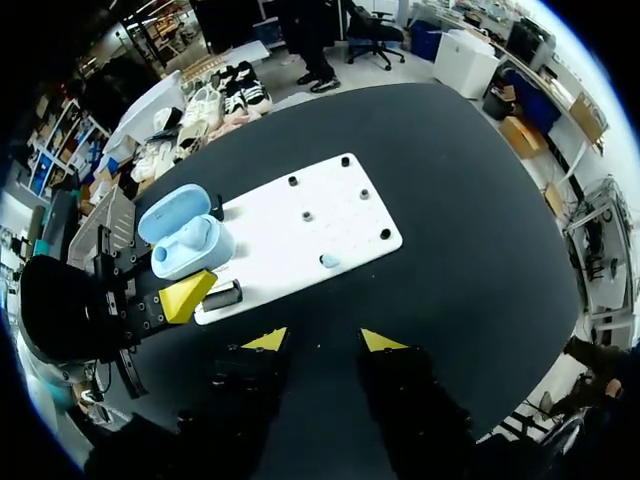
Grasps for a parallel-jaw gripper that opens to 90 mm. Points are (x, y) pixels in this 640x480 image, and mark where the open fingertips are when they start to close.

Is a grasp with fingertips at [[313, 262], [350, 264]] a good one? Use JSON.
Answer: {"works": true}

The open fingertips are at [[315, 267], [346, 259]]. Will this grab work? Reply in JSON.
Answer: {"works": true}

